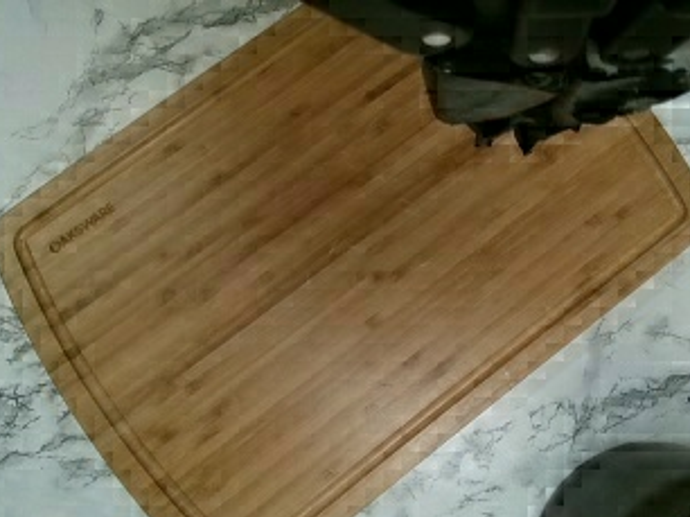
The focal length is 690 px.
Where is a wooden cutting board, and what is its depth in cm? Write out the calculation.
Pixel: (348, 294)
Endpoints: (219, 65), (472, 417)
Apparent span = √((472 - 219)² + (417 - 65)²) = 433 px
True span ≈ 29.3 cm
Depth = focal length × true span / apparent span = 690 × 29.3 / 433 = 46.7 cm
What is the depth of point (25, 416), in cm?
45.2
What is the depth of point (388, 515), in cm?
44.3
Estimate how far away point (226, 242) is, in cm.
46.1
